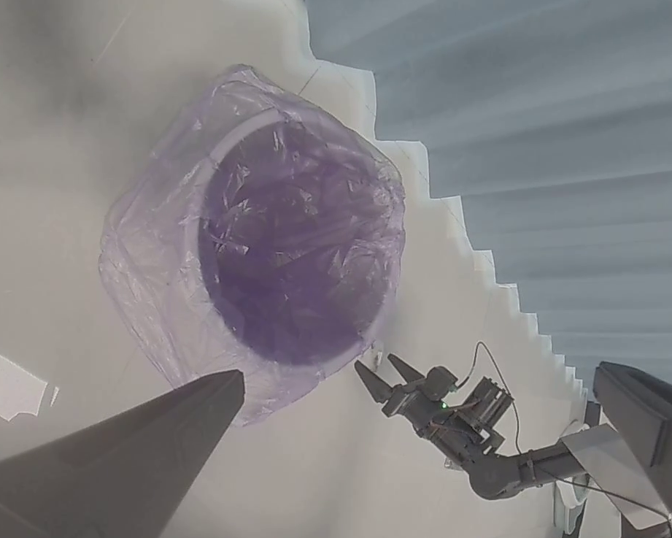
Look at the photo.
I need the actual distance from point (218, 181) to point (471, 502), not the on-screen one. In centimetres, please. Approximately 117.5cm.
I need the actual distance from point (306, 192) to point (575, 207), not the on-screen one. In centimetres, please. Approximately 61.8cm.
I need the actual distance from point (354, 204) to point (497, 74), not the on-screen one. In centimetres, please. Approximately 32.2cm.
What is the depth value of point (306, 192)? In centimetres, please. Somewhere near 41.6cm.
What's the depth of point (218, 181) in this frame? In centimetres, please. Roughly 31.3cm from the viewpoint.
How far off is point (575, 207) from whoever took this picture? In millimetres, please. Roughly 705mm.
